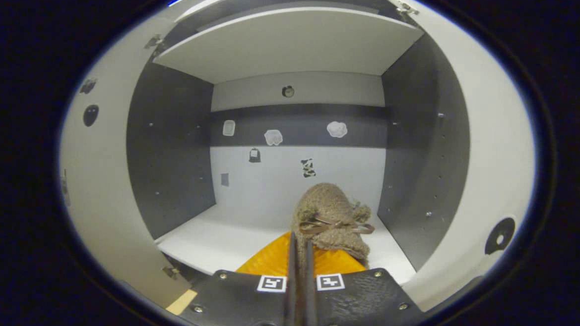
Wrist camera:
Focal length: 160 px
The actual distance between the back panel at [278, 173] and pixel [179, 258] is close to 12.8 inches.
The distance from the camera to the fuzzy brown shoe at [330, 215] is 5.4 inches.
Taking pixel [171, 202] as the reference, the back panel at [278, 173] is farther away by 5.3 inches.
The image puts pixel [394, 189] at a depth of 11.8 inches.
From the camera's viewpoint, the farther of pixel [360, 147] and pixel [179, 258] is pixel [360, 147].
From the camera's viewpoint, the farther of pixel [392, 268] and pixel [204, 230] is pixel [204, 230].
